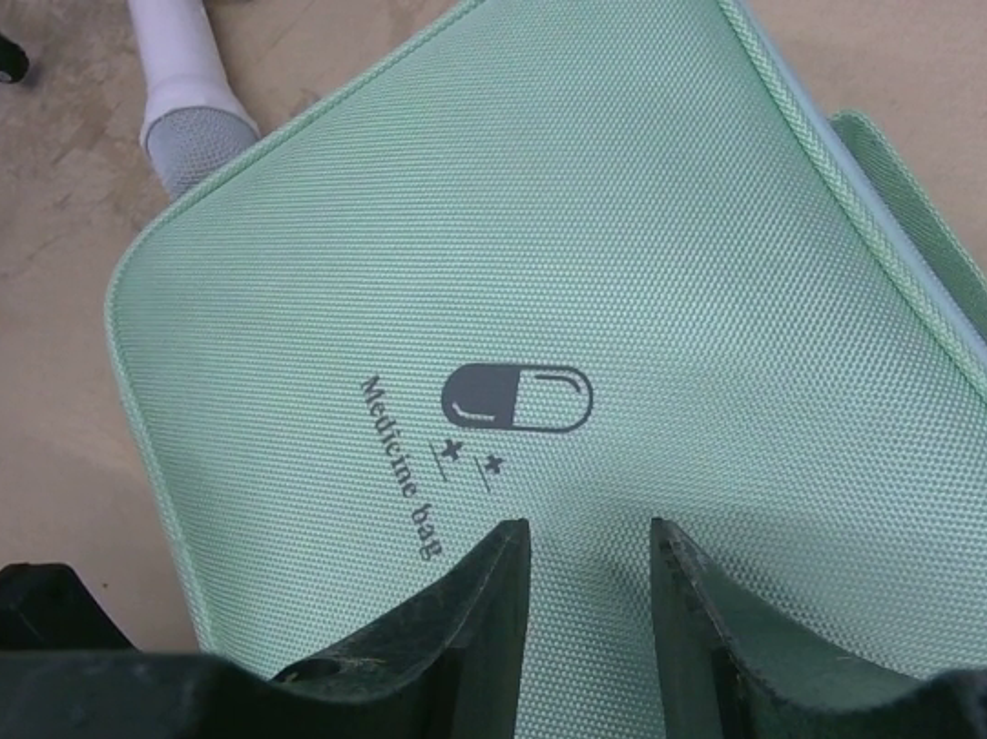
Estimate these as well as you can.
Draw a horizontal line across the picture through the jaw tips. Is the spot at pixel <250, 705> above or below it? The spot at pixel <250, 705> appears below the jaw tips in the picture.
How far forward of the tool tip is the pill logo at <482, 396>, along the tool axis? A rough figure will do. 4 centimeters forward.
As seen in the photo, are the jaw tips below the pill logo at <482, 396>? Yes.
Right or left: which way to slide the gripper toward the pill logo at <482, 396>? Confirmed: left.
